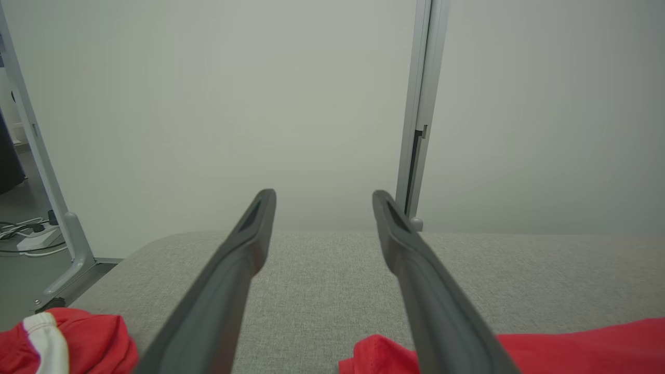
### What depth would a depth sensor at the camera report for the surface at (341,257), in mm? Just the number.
372

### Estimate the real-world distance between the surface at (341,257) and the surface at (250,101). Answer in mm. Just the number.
453

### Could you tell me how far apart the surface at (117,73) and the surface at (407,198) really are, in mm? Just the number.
818

